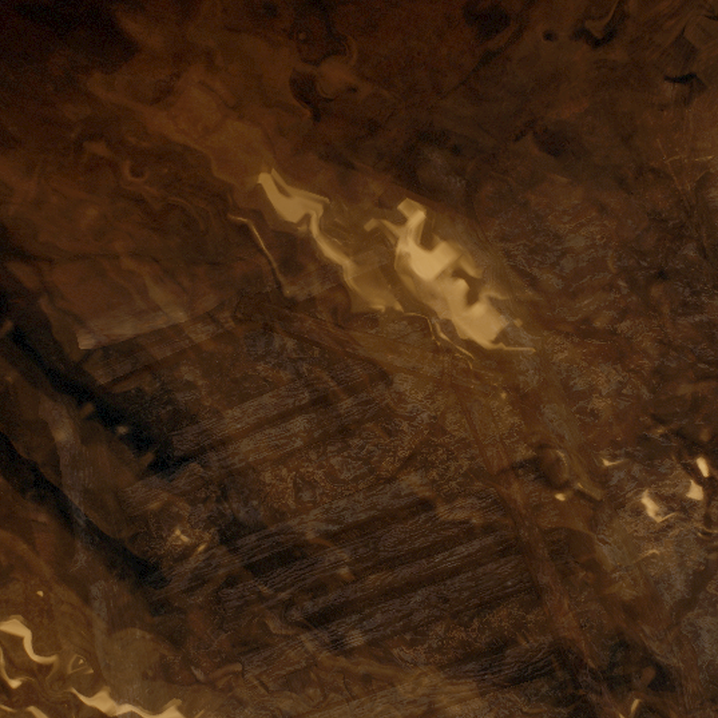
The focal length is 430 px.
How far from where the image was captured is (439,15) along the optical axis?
226cm

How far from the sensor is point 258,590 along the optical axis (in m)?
3.16

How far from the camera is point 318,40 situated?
85.5 inches

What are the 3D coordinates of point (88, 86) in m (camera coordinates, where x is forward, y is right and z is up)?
(2.00, -1.18, 1.18)

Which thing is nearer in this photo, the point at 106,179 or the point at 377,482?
the point at 106,179

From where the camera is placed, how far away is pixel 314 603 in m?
3.08

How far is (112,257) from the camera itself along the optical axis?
3121mm

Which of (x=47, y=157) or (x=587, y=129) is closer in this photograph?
(x=47, y=157)

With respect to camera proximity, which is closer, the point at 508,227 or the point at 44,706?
the point at 44,706

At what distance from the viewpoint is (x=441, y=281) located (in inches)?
140

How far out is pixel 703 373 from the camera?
3.19m

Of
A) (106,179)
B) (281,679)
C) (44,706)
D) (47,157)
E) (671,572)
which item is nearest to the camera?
(47,157)

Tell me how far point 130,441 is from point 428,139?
3.61 metres

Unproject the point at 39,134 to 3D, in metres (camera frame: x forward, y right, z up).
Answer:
(2.13, -1.48, 1.04)

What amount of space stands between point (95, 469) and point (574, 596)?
389cm

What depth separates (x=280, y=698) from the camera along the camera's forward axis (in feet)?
11.8

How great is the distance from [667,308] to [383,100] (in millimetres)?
2605

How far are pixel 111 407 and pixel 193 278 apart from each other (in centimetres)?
153

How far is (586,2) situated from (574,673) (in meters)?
4.07

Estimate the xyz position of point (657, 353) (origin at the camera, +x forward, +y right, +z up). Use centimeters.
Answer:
(337, 241, 3)

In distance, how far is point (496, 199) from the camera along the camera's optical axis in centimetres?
372

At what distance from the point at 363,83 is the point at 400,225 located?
986 millimetres

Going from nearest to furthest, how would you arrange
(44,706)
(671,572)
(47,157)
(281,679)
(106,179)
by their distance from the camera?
(47,157), (106,179), (44,706), (671,572), (281,679)
